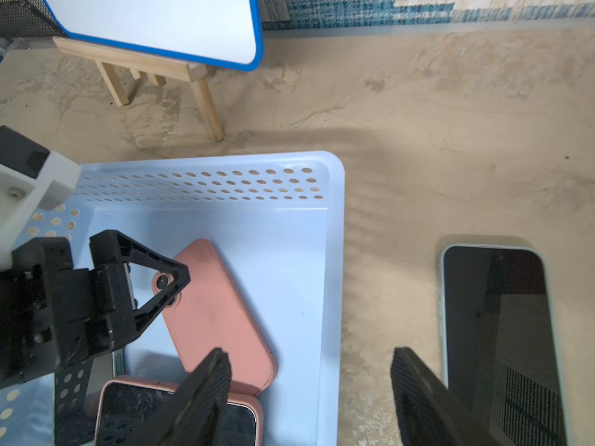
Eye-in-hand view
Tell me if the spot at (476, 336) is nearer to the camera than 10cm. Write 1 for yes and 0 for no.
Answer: 0
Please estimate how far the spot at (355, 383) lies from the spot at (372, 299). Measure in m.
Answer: Around 0.065m, point to point.
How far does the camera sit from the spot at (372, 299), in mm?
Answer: Approximately 220mm.
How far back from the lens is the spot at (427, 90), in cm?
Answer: I'd estimate 26.4cm.
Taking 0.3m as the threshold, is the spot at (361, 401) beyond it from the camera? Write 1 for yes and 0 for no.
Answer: 0
